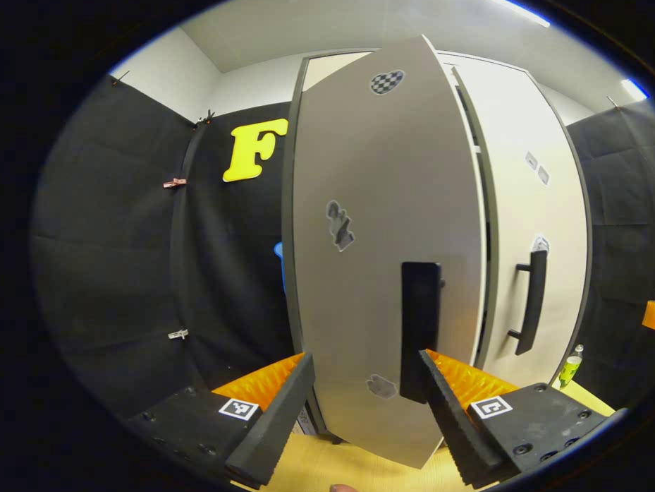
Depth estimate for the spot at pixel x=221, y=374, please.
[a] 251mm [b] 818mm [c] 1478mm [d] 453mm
b
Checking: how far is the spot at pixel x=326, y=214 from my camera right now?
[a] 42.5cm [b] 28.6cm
b
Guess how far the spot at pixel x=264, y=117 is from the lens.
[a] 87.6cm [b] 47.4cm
a
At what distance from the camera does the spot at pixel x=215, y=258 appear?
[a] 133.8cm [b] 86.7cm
b
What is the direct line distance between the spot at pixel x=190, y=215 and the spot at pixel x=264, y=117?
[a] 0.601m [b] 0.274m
a
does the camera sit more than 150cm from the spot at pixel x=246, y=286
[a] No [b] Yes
a
